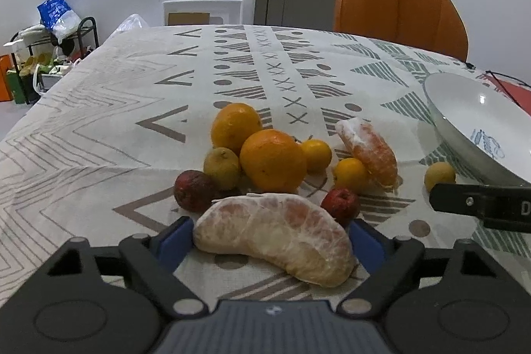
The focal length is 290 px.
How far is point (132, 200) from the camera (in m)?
0.167
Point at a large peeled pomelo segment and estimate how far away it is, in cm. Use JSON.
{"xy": [276, 240], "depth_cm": 14.6}
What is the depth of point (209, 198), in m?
0.165
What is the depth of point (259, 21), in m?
1.544
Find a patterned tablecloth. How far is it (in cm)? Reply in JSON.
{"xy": [102, 128], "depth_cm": 21.3}
